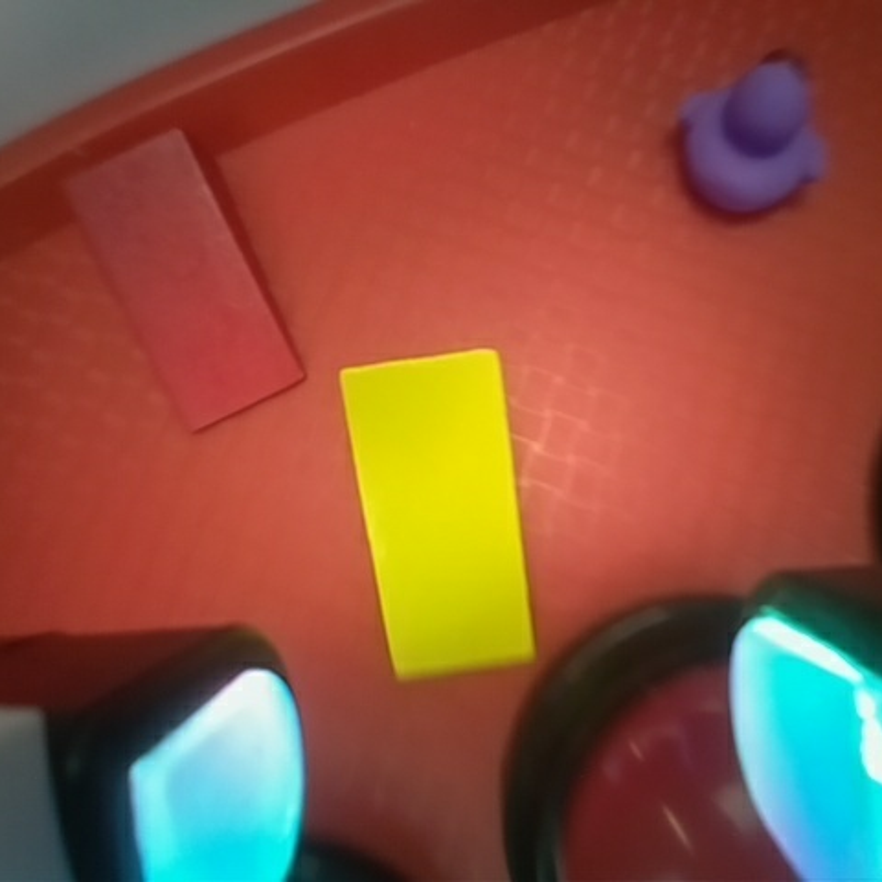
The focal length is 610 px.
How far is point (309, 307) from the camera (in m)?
0.140
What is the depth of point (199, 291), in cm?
13.3
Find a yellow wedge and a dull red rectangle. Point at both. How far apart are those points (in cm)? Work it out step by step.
Yellow wedge: pixel (440, 511), depth ~ 12.1 cm
Dull red rectangle: pixel (184, 280), depth ~ 13.3 cm
Offset in the image plane ~ 7.8 cm
Depth offset = 13.3 - 12.1 = 1.2 cm
Distance = sqrt(offset in the image plane**2 + depth offset**2) = sqrt(7.8**2 + 1.2**2) = 7.9 cm
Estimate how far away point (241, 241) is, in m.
0.137
